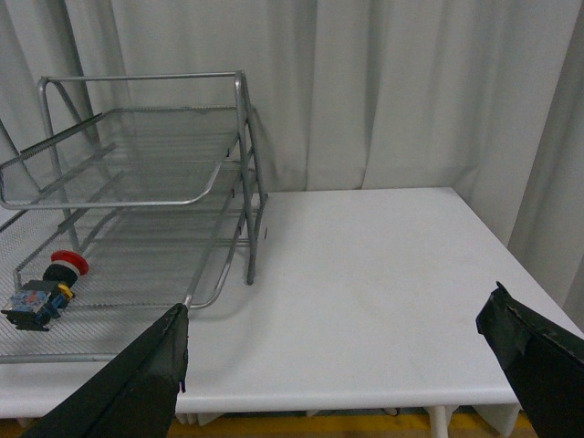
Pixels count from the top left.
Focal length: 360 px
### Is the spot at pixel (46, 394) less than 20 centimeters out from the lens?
nope

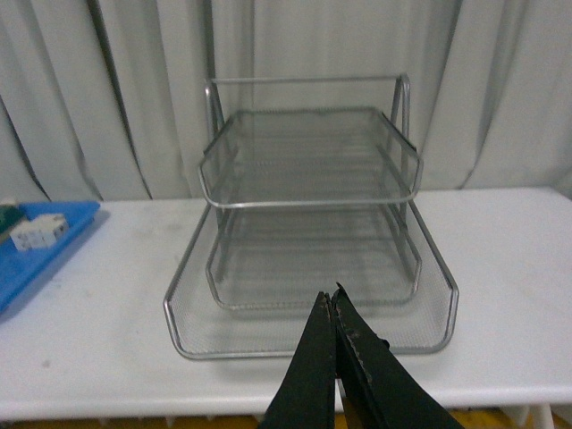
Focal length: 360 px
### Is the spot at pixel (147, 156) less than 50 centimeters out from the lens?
nope

